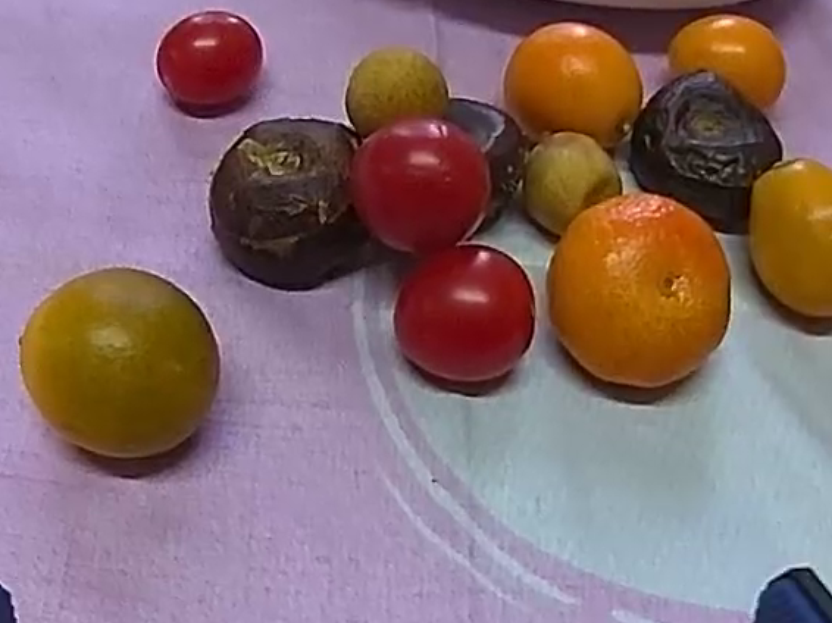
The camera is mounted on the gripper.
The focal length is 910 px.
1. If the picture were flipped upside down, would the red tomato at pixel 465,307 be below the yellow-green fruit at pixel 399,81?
no
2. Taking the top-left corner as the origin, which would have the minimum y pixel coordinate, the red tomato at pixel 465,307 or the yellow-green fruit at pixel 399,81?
the yellow-green fruit
